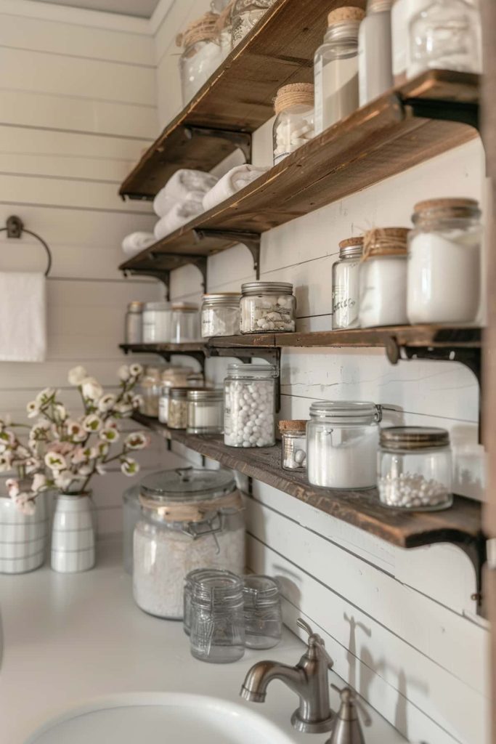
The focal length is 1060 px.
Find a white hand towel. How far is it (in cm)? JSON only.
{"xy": [231, 184], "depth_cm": 183.4}
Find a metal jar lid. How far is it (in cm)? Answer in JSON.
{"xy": [413, 437], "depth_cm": 137.6}
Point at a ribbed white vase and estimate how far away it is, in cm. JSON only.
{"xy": [72, 535], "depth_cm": 239.9}
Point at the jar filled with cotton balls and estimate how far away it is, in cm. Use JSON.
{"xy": [292, 118], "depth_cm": 162.7}
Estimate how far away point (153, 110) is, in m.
2.742
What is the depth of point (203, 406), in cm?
207.4
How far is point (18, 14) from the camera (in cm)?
258.5
